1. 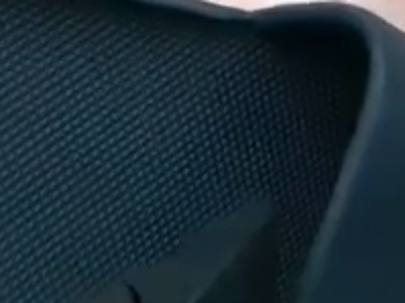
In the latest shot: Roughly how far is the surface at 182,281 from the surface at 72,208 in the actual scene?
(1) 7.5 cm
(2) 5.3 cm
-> (1) 7.5 cm
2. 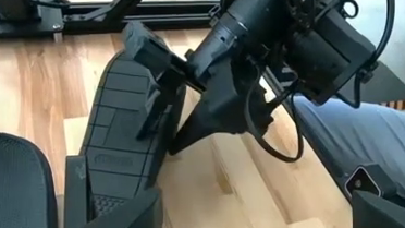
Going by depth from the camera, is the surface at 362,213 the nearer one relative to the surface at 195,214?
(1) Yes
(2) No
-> (1) Yes
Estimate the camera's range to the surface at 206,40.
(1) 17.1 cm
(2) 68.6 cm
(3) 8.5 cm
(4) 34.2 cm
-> (4) 34.2 cm
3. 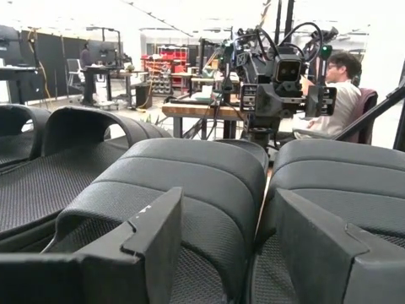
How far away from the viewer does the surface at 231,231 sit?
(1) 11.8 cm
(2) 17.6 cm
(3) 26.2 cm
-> (1) 11.8 cm
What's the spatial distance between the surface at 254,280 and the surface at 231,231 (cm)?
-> 2.5 cm
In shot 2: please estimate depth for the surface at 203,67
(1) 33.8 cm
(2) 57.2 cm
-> (1) 33.8 cm
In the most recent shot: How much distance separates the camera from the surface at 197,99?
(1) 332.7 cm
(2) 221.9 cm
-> (2) 221.9 cm
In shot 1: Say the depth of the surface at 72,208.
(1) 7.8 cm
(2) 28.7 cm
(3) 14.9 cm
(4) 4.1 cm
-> (3) 14.9 cm
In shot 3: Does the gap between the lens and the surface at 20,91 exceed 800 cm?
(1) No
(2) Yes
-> (1) No
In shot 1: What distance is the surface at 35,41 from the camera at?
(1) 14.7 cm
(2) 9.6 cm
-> (1) 14.7 cm
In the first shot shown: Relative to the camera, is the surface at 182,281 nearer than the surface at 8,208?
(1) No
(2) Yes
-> (2) Yes
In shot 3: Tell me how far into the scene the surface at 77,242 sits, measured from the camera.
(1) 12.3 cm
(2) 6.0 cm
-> (1) 12.3 cm
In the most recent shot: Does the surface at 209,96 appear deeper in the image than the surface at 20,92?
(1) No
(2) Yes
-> (1) No
